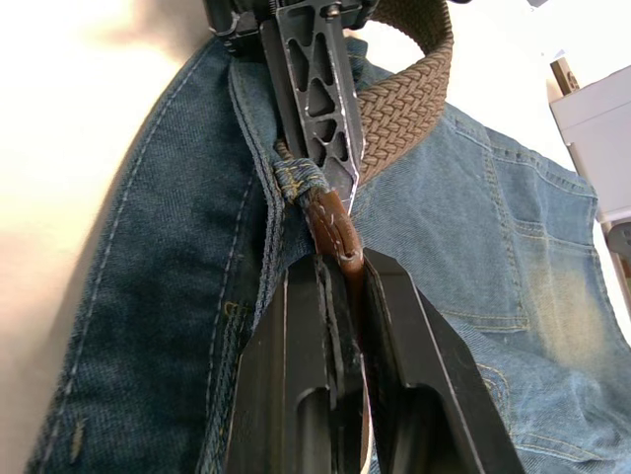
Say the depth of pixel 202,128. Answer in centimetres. 13.7
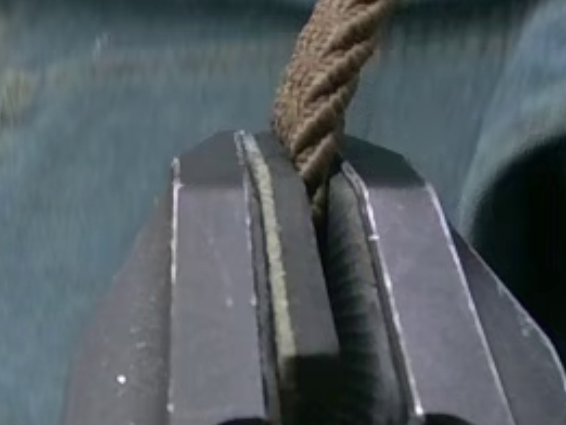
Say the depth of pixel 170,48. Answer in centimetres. 24.7
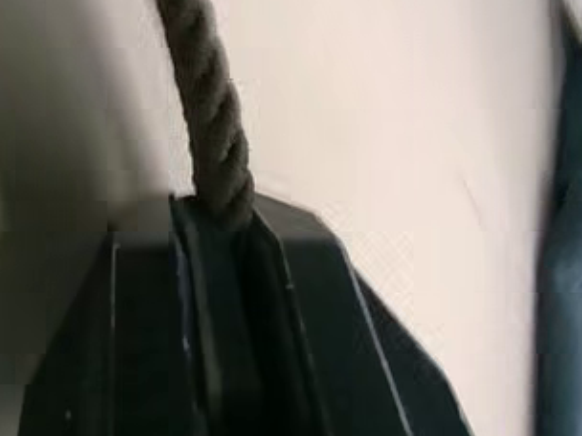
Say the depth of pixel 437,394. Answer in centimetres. 6.6
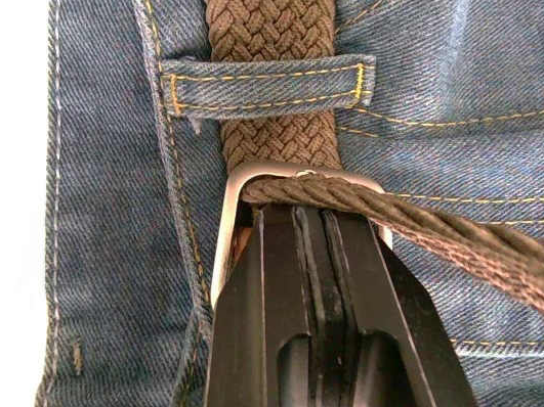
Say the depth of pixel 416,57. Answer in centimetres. 10.1
